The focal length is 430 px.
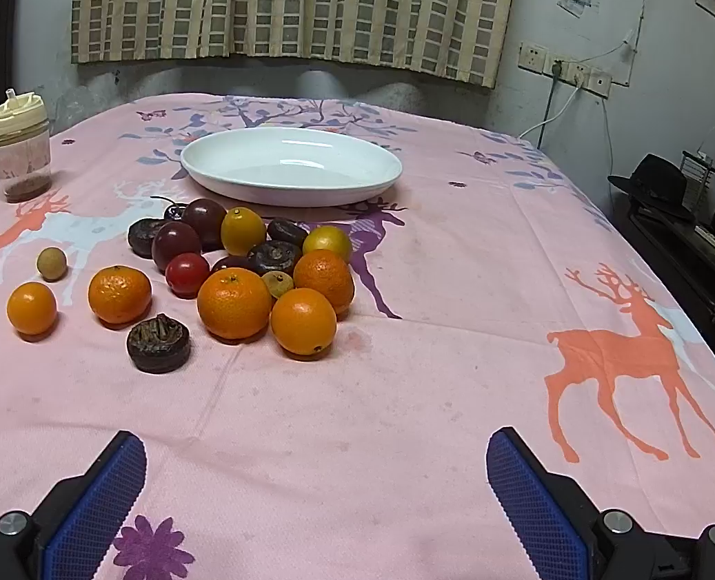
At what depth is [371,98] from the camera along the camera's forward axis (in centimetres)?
126.6

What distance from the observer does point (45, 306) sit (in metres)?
0.219

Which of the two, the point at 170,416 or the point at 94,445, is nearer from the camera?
the point at 94,445

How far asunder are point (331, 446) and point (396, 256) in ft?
0.676

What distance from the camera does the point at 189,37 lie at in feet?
3.383

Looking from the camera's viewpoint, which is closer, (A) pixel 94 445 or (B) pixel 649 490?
(A) pixel 94 445

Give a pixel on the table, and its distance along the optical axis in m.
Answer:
(385, 397), 0.227 m

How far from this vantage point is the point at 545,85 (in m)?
1.182

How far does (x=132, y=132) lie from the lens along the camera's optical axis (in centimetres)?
60.0

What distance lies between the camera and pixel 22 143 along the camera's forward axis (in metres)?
0.352

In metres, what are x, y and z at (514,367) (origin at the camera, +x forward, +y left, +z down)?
(0.260, -0.103, 0.049)

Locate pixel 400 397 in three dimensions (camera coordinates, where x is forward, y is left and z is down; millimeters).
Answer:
(227, -24, 59)

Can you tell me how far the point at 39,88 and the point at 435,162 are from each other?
1.635 m

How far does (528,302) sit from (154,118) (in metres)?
0.698

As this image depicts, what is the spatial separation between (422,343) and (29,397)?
0.790ft

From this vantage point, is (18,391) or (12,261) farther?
(12,261)

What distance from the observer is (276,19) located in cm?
101.4

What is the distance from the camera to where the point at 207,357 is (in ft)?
0.762
